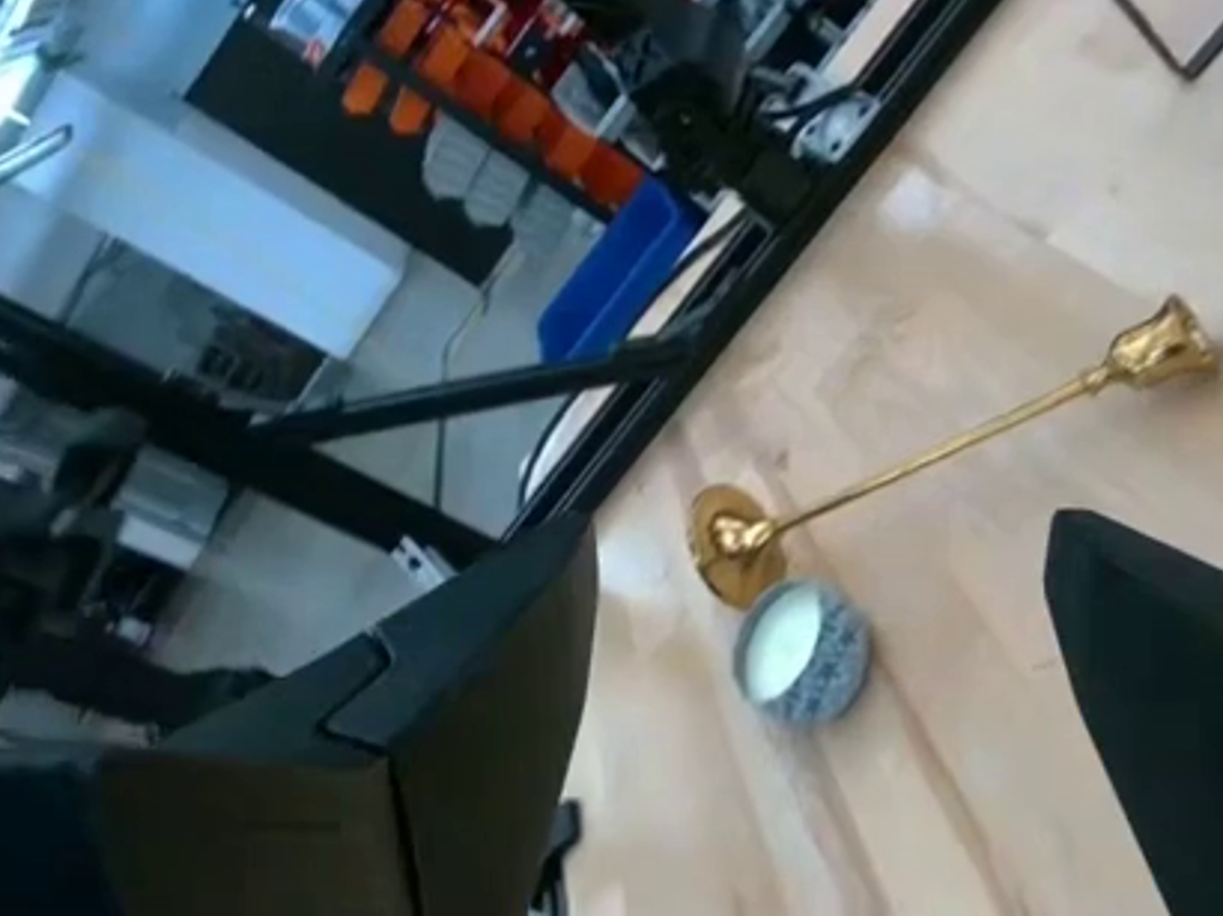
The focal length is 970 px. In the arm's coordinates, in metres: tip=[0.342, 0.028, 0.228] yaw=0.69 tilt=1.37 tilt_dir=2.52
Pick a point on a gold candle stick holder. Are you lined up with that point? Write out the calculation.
Gold candle stick holder: at (1161, 350)
Where the gripper would land if lowered straight down: right of the picture
Gap right in the picture ≈ -0.009 m
Gap up in the picture ≈ 0.214 m
Picture right, in the arm's axes = (cos(yaw), sin(yaw)) = (cos(0.69), sin(0.69)) = (0.771, 0.637)
Picture up, in the arm's axes = (-sin(yaw), cos(yaw)) = (-0.637, 0.771)
Move = gap right * picture right + gap up * picture up = -0.009 * (0.771, 0.637) + 0.214 * (-0.637, 0.771) = (-0.143, 0.159) m
Target = tip + move = (0.342, 0.028) + (-0.143, 0.159) = (0.199, 0.187) m
Distance to move = sqrt((-0.143)^2 + 0.159^2) = 0.214 m
Lined up (within 0.02 m)? 0.214 >= 0.02, so no
